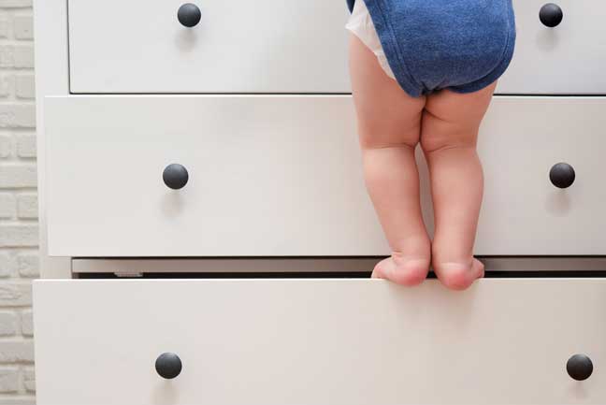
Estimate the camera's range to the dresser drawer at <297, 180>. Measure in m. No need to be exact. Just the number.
1.45

